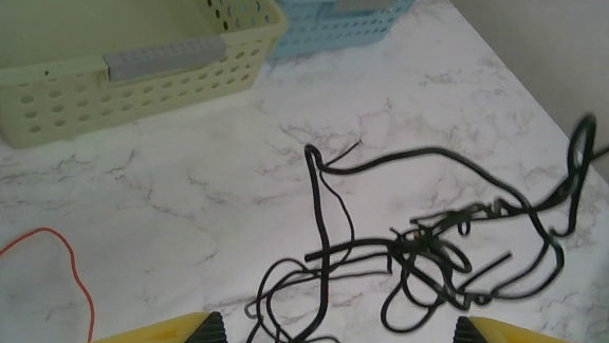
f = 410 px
With the green basket near 113,39 as the goal, is the required motion of the blue basket near 344,0 to the left or to the right in the image?
Left.

Considering only up and down in the image, which one takes the gripper away from the green basket near 113,39?
Down.

up or down in the image to move the gripper away from the blue basket near 344,0?
Down.

